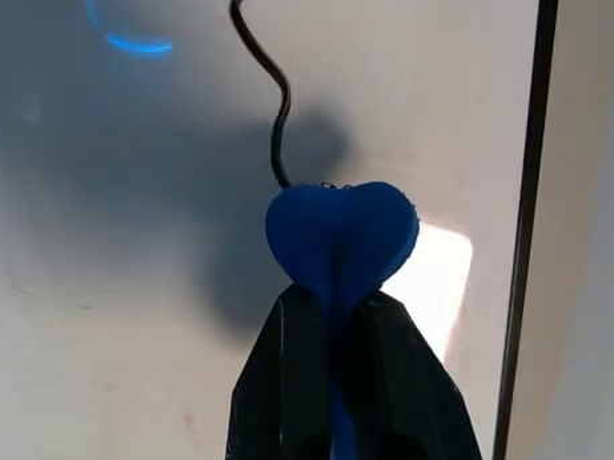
What depth does the camera see point (84,281) at, in meters?
Somewhere near 0.133 m.
Estimate, in the real 3D scene, the distance from the blue eraser at pixel (342,237) to the thin black squiggle at pixel (268,65). (Unit: meters)
Looks like 0.045 m.
Tell me how far into the scene point (333,299) sits, measured from the camera. (Unit: meters)
I'd say 0.112 m.
